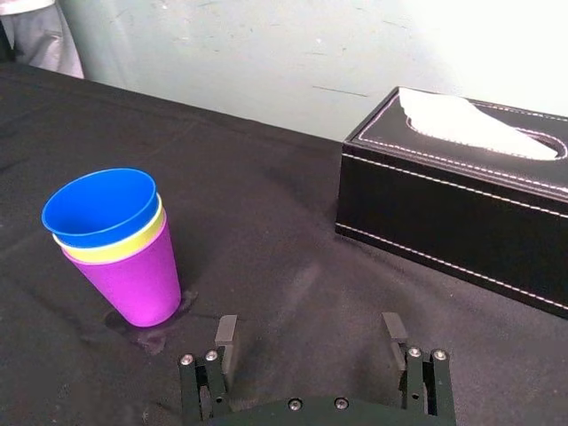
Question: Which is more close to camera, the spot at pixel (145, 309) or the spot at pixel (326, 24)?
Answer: the spot at pixel (145, 309)

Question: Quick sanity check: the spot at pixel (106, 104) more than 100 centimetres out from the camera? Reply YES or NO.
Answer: NO

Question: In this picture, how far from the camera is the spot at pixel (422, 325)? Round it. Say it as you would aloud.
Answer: twenty-five centimetres

